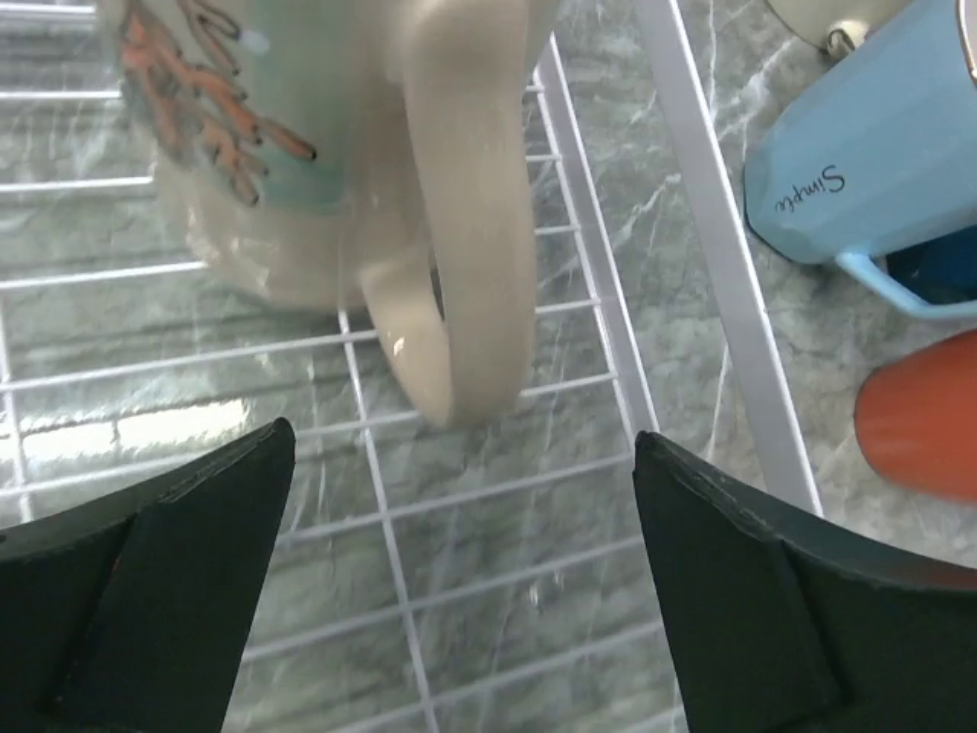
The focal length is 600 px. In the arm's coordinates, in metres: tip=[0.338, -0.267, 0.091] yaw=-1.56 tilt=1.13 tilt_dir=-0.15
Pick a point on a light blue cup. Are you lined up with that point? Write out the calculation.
Light blue cup: pixel (863, 174)
Where the gripper would land if it went straight down: (462, 441)
Offset right in the picture: about 0.150 m
Offset up in the picture: about 0.103 m
Picture right, in the arm's axes = (cos(yaw), sin(yaw)) = (cos(-1.56), sin(-1.56)) = (0.011, -1.000)
Picture up, in the arm's axes = (-sin(yaw), cos(yaw)) = (1.000, 0.011)
Move = offset right * picture right + offset up * picture up = 0.150 * (0.011, -1.000) + 0.103 * (1.000, 0.011) = (0.105, -0.149) m
Target = tip + move = (0.338, -0.267) + (0.105, -0.149) = (0.443, -0.416) m
Distance to move = sqrt(0.105^2 + (-0.149)^2) = 0.182 m
Lined up (within 0.02 m)? 0.182 >= 0.02, so no
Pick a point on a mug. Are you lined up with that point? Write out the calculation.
Mug: pixel (341, 159)
Where the gripper would land if it went straight down: (462, 441)
Offset right in the picture: about -0.037 m
Offset up in the picture: about 0.044 m
Picture right, in the arm's axes = (cos(yaw), sin(yaw)) = (cos(-1.56), sin(-1.56)) = (0.011, -1.000)
Picture up, in the arm's axes = (-sin(yaw), cos(yaw)) = (1.000, 0.011)
Move = offset right * picture right + offset up * picture up = -0.037 * (0.011, -1.000) + 0.044 * (1.000, 0.011) = (0.044, 0.037) m
Target = tip + move = (0.338, -0.267) + (0.044, 0.037) = (0.382, -0.230) m
Distance to move = sqrt(0.044^2 + 0.037^2) = 0.057 m
Lined up (within 0.02 m)? 0.057 >= 0.02, so no
